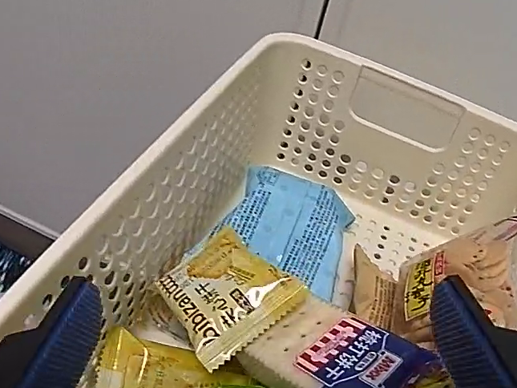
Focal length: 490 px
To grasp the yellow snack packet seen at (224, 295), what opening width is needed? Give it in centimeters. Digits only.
5
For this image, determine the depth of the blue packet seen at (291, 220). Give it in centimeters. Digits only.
27
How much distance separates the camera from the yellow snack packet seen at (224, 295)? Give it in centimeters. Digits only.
20
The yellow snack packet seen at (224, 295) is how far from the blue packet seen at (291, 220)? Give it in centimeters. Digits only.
8
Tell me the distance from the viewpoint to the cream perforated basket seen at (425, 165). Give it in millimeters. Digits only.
306
